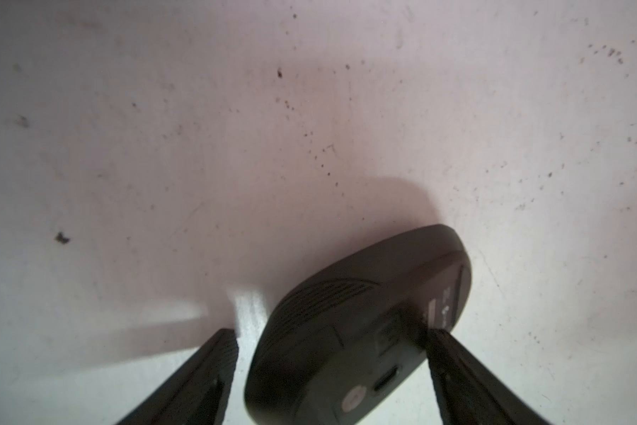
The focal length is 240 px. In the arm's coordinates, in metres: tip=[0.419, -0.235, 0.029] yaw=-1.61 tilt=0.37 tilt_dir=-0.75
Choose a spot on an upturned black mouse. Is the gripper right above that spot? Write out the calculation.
Upturned black mouse: at (357, 323)
Where the gripper would land: (330, 343)
Offset right in the image ≈ 0.004 m
Offset up in the image ≈ 0.020 m
Image right, in the arm's axes = (cos(yaw), sin(yaw)) = (cos(-1.61), sin(-1.61)) = (-0.039, -0.999)
Image up, in the arm's axes = (-sin(yaw), cos(yaw)) = (0.999, -0.039)
Move = offset right * image right + offset up * image up = 0.004 * (-0.039, -0.999) + 0.020 * (0.999, -0.039) = (0.020, -0.005) m
Target = tip + move = (0.419, -0.235) + (0.020, -0.005) = (0.439, -0.240) m
Length of the move = sqrt(0.020^2 + (-0.005)^2) = 0.021 m
Lined up (within 0.02 m)? 0.021 >= 0.02, so no
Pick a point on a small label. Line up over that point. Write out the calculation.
Small label: at (443, 305)
Where the gripper would land: (330, 343)
Offset right in the image ≈ 0.041 m
Offset up in the image ≈ 0.016 m
Image right, in the arm's axes = (cos(yaw), sin(yaw)) = (cos(-1.61), sin(-1.61)) = (-0.039, -0.999)
Image up, in the arm's axes = (-sin(yaw), cos(yaw)) = (0.999, -0.039)
Move = offset right * image right + offset up * image up = 0.041 * (-0.039, -0.999) + 0.016 * (0.999, -0.039) = (0.014, -0.042) m
Target = tip + move = (0.419, -0.235) + (0.014, -0.042) = (0.433, -0.277) m
Length of the move = sqrt(0.014^2 + (-0.042)^2) = 0.044 m
Lined up to begin with (within 0.02 m)? 0.044 >= 0.02, so no
